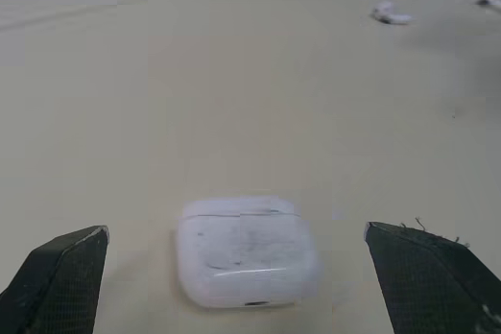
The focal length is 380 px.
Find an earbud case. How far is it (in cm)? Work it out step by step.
Location: (246, 251)
Edges: (176, 256), (315, 248)
Size in the image = √((315 - 176)² + (256 - 248)²) = 139 px
Physical size ≈ 5.0 cm
Distance = focal length × physical size / size in the image = 380 × 5.0 / 139 = 13.7 cm
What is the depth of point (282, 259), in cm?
13.3
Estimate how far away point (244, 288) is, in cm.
12.8
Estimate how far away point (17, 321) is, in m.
0.061
